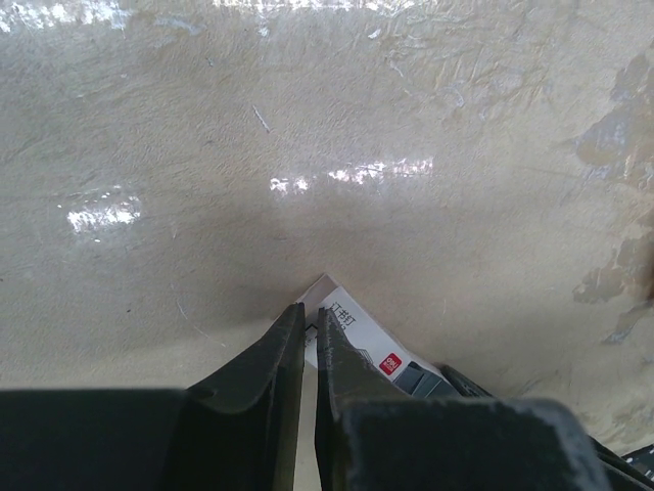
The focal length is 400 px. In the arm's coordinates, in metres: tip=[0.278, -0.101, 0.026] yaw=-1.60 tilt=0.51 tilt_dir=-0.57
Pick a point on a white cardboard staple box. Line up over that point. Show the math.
White cardboard staple box: at (410, 372)
Where the gripper would land: (302, 293)
Gap right in the image ≈ 0.044 m
Gap up in the image ≈ -0.038 m
Image right, in the arm's axes = (cos(yaw), sin(yaw)) = (cos(-1.60), sin(-1.60)) = (-0.029, -1.000)
Image up, in the arm's axes = (-sin(yaw), cos(yaw)) = (1.000, -0.029)
Move = gap right × image right + gap up × image up = 0.044 × (-0.029, -1.000) + (-0.038) × (1.000, -0.029) = (-0.039, -0.043) m
Target = tip + move = (0.278, -0.101) + (-0.039, -0.043) = (0.239, -0.144) m
Length of the move = √((-0.039)² + (-0.043)²) = 0.058 m
Lined up to begin with (within 0.02 m)? 0.058 ≥ 0.02, so no
